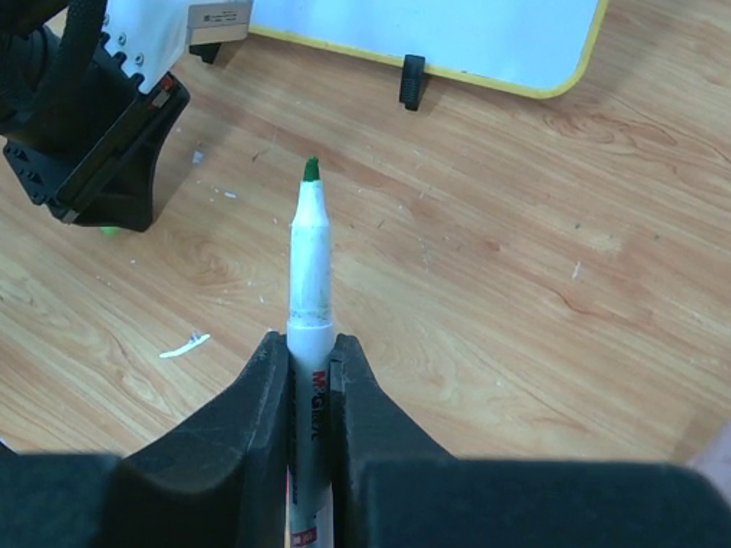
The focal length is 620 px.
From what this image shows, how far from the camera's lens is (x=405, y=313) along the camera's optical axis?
37.6cm

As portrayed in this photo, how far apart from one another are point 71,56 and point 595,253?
299 mm

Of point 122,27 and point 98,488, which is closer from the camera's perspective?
point 98,488

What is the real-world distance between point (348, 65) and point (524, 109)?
0.13 metres

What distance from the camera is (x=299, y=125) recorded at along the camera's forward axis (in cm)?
42.8

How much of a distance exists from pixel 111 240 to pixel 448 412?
0.25 meters

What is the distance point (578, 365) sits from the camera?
35.5cm

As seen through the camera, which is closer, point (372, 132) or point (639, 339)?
point (639, 339)

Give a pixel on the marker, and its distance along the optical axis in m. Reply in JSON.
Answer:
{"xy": [309, 266], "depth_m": 0.122}

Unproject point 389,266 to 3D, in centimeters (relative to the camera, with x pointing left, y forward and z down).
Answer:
(-1.5, 38.7, -0.5)

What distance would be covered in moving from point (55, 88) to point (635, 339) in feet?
1.07

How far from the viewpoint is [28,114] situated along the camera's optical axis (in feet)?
0.90

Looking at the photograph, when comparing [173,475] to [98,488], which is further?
[173,475]

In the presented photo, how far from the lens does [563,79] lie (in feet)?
1.23

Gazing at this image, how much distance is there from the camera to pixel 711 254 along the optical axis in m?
0.37

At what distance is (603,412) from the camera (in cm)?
34.5

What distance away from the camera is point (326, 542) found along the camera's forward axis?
0.12 metres

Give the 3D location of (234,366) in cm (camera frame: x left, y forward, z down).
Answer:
(8.0, 37.6, 5.7)
